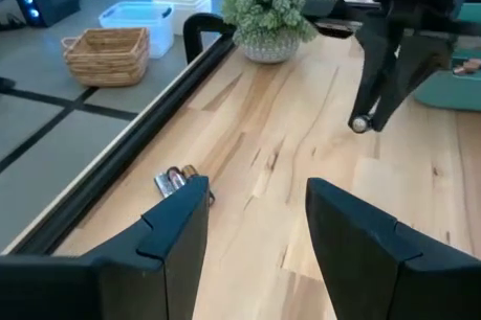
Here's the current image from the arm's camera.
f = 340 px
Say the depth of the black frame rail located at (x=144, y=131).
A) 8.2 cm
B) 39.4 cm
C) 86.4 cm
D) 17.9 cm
B)
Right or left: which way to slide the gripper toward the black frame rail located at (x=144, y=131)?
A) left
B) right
A)
